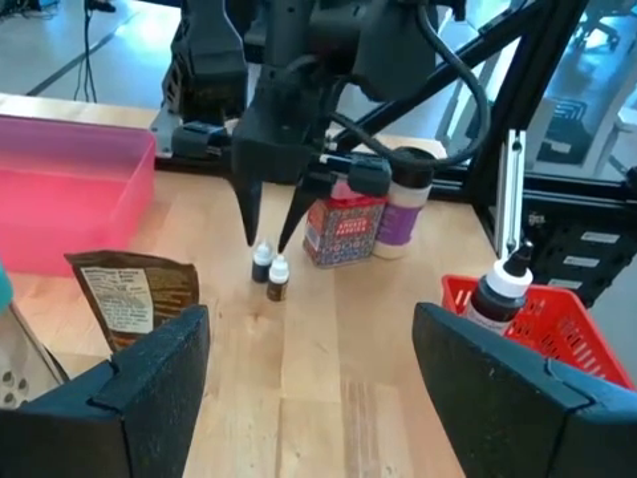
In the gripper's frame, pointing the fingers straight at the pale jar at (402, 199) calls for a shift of 116 mm to the right and 45 mm down.
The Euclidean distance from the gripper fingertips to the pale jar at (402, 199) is 328 mm.
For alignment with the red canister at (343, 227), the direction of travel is right.
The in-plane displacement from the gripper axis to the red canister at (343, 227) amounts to 60 mm to the right and 71 mm down.
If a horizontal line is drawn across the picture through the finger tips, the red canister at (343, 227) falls above it.
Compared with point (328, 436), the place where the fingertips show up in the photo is higher.
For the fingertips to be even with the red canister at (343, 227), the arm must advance 297 mm.
